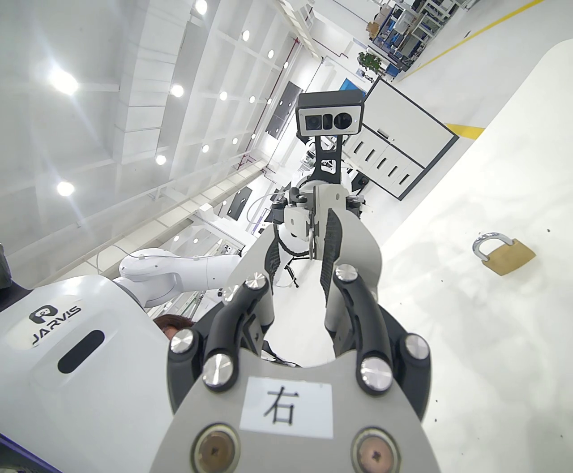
Q: How wide does the hand have to open to take the brass padlock?
A: 4.2 cm.
Q: Where along the depth axis is the brass padlock, counting from the camera?
A: 22.9 cm.
Q: What depth would a depth sensor at the camera report for the silver shackle?
A: 22.9 cm.
